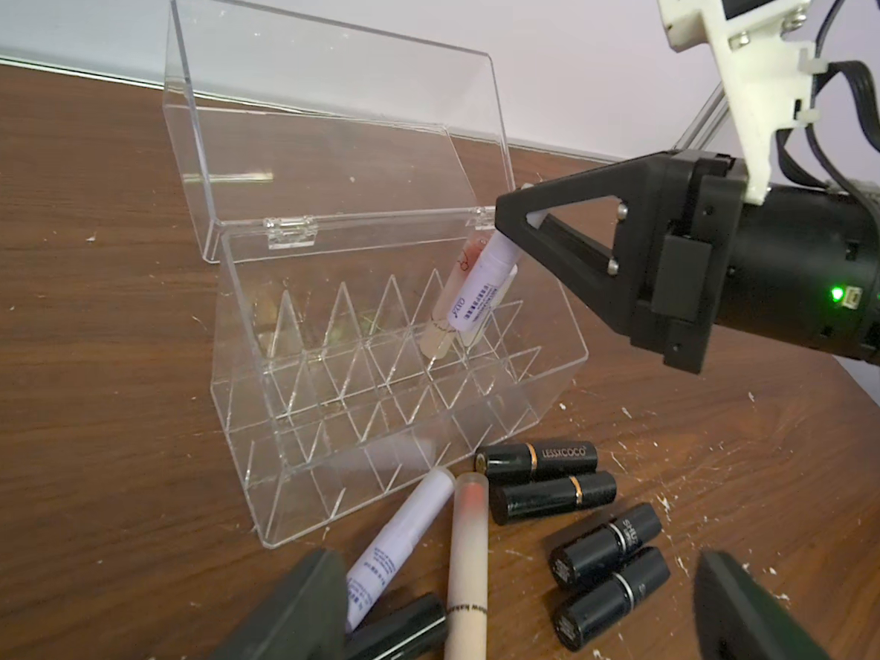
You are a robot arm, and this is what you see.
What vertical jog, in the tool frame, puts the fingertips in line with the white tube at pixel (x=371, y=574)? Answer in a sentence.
The gripper's vertical error to the white tube at pixel (x=371, y=574), expressed in its own frame, is 0.120 metres down.
